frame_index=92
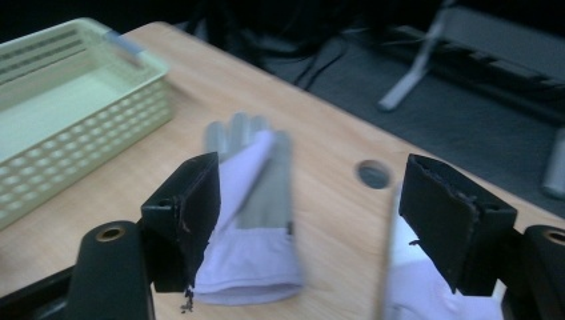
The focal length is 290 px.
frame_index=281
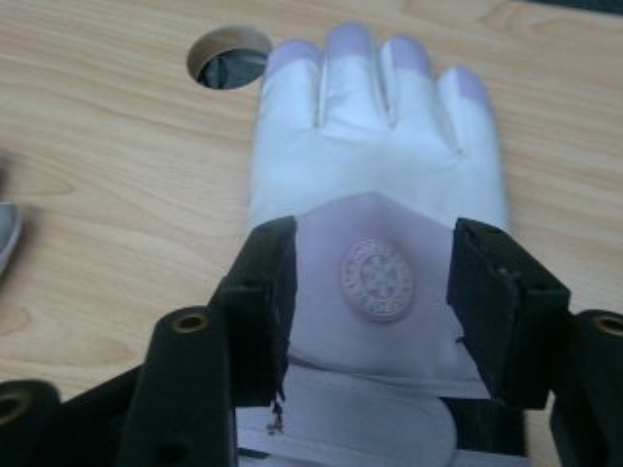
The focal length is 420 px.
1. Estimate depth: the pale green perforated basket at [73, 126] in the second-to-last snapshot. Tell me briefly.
12.2 inches, roughly.
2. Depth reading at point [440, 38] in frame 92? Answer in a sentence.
I'd estimate 55.9 inches.
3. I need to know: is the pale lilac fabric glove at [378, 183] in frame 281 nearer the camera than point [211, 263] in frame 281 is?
Yes
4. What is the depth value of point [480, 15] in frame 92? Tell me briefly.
50.2 inches, roughly.
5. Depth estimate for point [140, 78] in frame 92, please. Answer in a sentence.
The depth is 16.9 inches.
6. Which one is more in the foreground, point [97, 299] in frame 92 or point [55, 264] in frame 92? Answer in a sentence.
Point [97, 299] in frame 92 is the nearer one.
